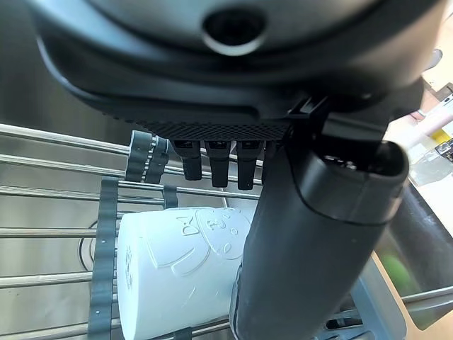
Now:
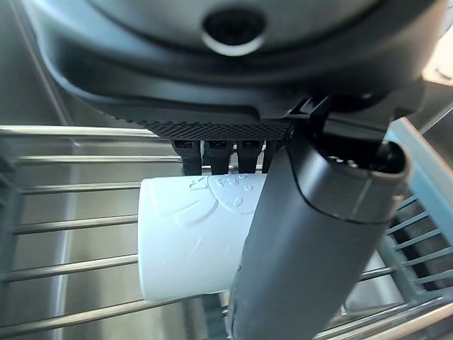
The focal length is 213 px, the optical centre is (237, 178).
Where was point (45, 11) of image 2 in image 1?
on the gripper
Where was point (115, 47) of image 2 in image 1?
on the gripper
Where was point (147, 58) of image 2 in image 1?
on the gripper
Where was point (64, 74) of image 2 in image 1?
on the gripper
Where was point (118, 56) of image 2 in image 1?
on the gripper
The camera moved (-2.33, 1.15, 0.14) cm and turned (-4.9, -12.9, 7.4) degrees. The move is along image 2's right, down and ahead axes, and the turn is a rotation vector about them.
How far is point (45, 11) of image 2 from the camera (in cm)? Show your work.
In image 1: it moves with the camera, so can't triangulate
Depth by eye ≈ 3.9 cm
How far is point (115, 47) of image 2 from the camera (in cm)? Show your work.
In image 1: it moves with the camera, so can't triangulate
Depth by eye ≈ 4.4 cm
